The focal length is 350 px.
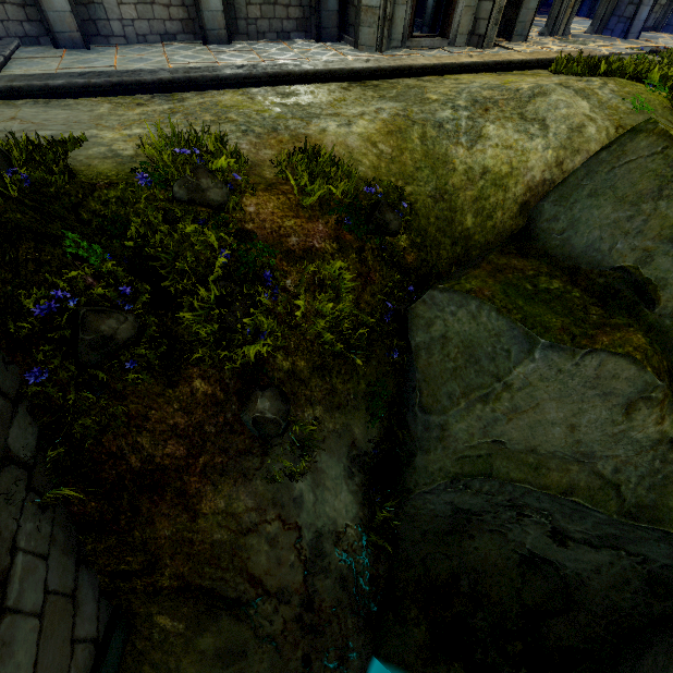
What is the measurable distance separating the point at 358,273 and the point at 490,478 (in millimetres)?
3798

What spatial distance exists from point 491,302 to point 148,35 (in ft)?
36.7

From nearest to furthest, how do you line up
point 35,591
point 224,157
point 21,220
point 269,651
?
point 35,591 → point 21,220 → point 224,157 → point 269,651

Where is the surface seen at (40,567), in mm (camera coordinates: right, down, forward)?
(-2488, 1944, 2943)

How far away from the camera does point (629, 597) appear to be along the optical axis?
5818 millimetres

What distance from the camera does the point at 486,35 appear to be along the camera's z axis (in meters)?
10.2

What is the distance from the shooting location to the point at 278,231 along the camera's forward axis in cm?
489

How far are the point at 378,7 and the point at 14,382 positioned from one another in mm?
11061

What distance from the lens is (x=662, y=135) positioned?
15.9 feet

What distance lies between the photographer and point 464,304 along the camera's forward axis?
5.22 meters

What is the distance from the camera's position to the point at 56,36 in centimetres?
814

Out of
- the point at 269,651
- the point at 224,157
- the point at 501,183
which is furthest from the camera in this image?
the point at 501,183

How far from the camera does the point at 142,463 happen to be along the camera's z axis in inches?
159

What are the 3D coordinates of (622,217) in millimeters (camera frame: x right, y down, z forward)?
(4148, -1735, 5055)

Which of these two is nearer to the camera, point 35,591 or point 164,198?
point 35,591

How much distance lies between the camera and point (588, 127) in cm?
637

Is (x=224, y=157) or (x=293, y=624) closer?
(x=224, y=157)

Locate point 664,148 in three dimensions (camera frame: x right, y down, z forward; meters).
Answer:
(4.56, -2.61, 4.82)

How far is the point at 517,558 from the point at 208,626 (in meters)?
5.56

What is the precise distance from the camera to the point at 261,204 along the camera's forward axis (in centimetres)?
494

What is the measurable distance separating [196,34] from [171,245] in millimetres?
9067

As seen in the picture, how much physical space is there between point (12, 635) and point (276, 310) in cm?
366
